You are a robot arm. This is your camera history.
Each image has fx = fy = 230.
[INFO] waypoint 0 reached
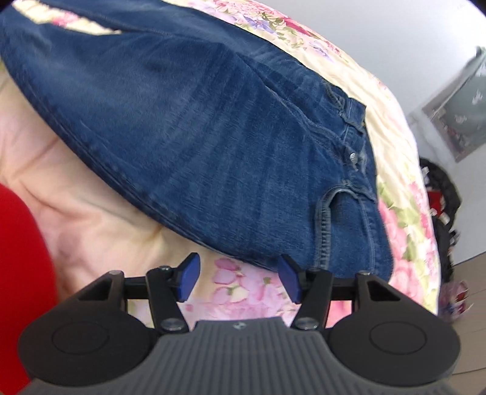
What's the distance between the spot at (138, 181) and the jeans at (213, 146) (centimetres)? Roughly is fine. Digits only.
8

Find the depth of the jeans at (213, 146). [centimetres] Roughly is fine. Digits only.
20

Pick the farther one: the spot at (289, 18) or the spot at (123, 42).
spot at (289, 18)

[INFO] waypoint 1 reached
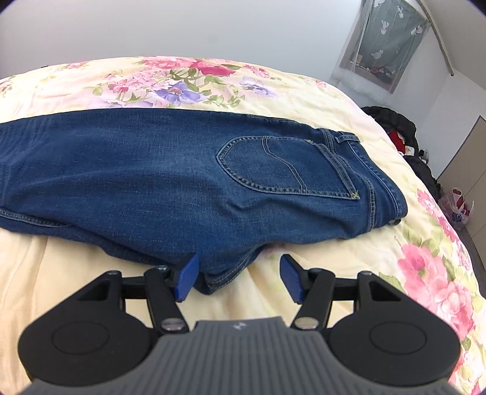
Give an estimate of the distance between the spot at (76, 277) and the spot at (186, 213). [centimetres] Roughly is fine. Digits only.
12

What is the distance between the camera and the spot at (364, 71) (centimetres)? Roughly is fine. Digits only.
165

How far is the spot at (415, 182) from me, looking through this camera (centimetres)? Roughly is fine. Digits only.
38

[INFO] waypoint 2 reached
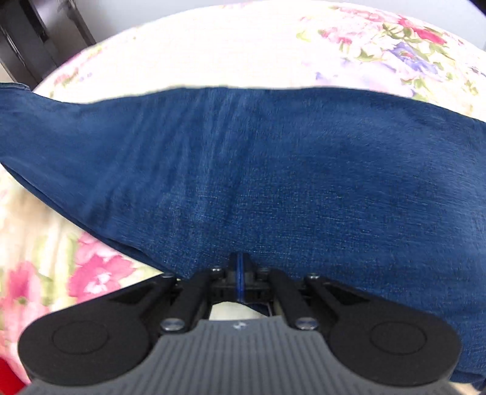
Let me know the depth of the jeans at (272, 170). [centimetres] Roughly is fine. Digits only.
17

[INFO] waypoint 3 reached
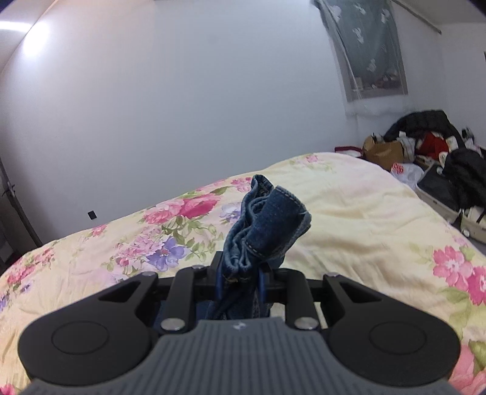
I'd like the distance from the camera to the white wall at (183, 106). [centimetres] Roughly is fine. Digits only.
157

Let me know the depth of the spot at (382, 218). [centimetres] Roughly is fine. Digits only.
37

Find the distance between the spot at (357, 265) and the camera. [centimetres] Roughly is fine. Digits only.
31

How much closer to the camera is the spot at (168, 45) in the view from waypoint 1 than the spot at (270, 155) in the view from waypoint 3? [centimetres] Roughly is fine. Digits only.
49

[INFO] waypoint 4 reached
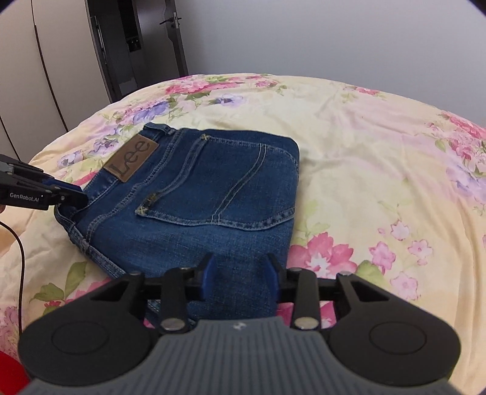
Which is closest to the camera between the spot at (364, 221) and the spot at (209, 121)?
spot at (364, 221)

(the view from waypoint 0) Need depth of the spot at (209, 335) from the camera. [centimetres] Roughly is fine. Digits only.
5

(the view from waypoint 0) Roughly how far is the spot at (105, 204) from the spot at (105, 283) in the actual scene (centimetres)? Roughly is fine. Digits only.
10

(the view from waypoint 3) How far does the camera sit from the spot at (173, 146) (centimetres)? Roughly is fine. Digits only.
170

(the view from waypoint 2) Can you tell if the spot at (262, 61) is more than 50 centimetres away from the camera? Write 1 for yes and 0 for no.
0

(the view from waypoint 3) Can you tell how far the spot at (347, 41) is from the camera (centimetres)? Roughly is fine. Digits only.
139

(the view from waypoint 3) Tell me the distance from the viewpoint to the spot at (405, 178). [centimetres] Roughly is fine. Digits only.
129

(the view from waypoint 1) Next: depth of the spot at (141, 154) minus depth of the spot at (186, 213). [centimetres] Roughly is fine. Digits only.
6

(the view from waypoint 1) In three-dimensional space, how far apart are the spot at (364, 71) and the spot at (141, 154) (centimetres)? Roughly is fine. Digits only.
224

